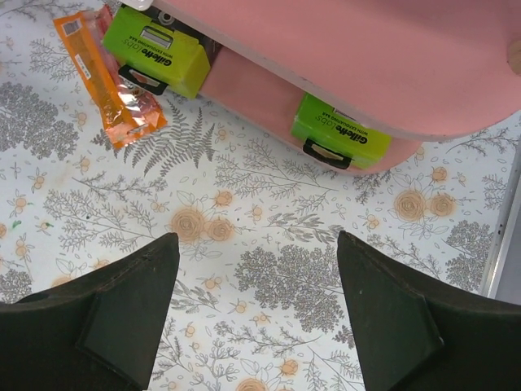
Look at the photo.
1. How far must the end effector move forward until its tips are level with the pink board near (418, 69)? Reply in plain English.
The approach depth from the fingertips to the pink board near (418, 69) is about 0.122 m.
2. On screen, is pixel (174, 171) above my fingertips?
Yep.
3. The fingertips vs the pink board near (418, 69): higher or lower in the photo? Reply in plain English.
The fingertips are lower in the photo.
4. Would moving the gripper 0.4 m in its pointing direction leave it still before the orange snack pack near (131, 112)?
nope
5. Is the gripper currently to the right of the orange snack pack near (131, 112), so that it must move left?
yep
